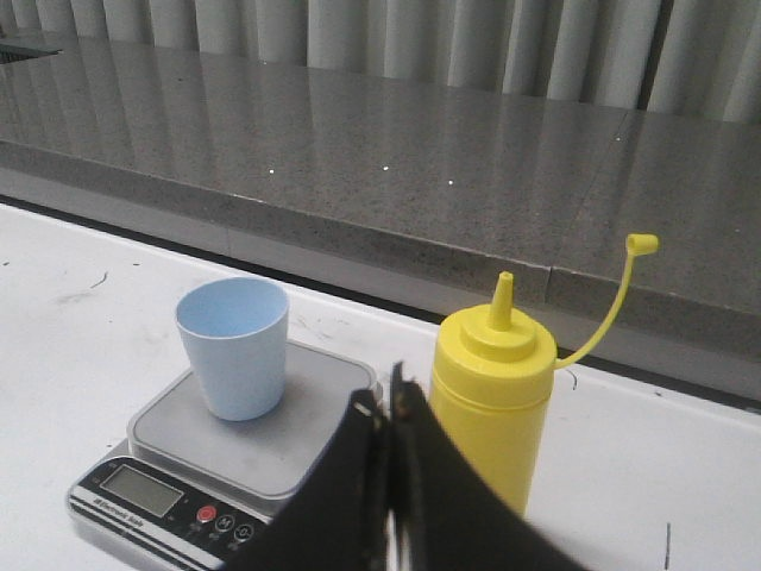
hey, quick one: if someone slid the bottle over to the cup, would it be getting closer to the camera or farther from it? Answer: farther
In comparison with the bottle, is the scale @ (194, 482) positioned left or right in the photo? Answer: left
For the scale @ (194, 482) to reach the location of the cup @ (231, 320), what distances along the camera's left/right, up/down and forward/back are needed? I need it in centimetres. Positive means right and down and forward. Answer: [1, -10, 4]
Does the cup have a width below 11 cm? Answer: yes
